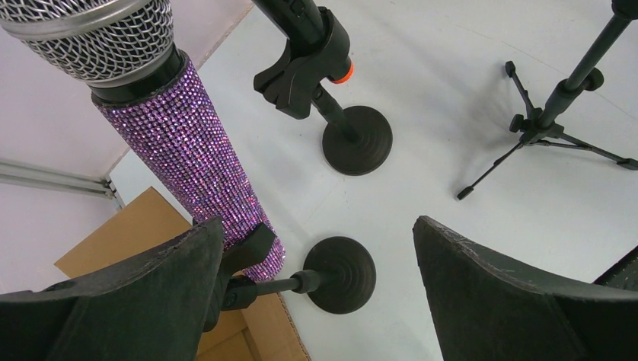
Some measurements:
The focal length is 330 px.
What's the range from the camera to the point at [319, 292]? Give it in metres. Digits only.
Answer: 0.478
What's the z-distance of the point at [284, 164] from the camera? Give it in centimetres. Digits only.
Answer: 55.6
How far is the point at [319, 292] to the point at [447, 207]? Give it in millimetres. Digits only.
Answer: 219
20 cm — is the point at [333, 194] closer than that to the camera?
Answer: No.
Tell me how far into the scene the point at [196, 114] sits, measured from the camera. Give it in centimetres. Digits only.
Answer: 13.9
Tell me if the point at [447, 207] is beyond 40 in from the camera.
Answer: No.
